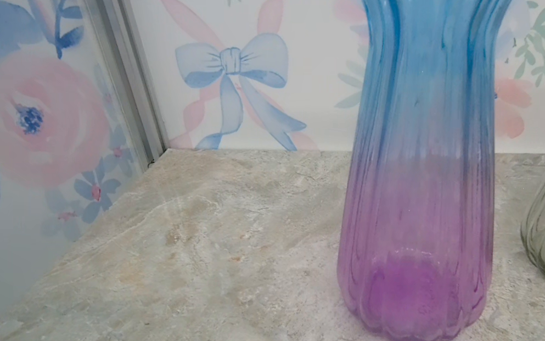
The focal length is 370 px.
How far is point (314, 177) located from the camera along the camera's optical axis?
428 millimetres

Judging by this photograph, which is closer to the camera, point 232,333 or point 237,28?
point 232,333

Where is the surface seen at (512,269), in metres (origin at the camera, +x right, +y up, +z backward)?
(0.196, -0.076, -0.263)

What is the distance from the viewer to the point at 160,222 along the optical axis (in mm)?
393

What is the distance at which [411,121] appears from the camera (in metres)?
0.17

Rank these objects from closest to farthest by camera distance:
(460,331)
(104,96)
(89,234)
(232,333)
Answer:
(460,331) < (232,333) < (89,234) < (104,96)

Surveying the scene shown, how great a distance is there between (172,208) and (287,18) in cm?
24.4

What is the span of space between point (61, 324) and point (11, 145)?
18.8 cm

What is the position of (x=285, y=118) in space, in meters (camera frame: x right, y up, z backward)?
(0.023, 0.064, -0.515)

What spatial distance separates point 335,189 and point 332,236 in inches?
3.01

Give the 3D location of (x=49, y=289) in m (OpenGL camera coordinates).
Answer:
(-0.169, -0.090, -0.334)

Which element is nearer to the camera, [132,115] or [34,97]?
[34,97]

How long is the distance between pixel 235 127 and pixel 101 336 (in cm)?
31.1

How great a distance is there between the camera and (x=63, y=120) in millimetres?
468

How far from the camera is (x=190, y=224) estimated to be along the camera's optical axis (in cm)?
38.4

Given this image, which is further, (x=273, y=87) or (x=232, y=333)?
(x=273, y=87)

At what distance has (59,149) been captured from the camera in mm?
461

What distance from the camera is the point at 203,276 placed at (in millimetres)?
319

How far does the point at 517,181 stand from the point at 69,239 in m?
0.49

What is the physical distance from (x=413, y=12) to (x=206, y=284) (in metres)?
0.24

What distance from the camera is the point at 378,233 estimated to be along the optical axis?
0.20 m

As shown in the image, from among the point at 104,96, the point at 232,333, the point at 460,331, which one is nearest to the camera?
the point at 460,331

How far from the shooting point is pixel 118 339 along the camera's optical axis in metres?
0.28
